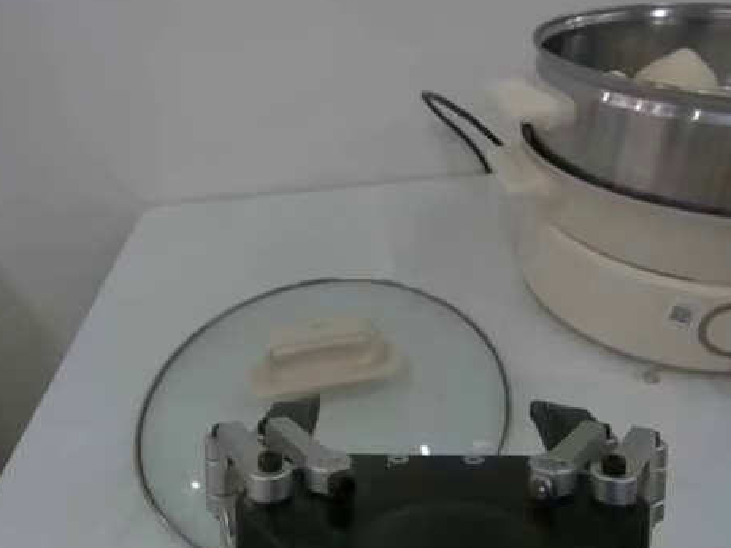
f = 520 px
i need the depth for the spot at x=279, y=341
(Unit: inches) 15.7 in
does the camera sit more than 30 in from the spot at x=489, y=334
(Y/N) N
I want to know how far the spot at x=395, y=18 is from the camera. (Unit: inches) 23.1 in
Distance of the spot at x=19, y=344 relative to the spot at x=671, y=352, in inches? 34.2 in
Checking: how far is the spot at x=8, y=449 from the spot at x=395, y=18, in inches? 37.1 in
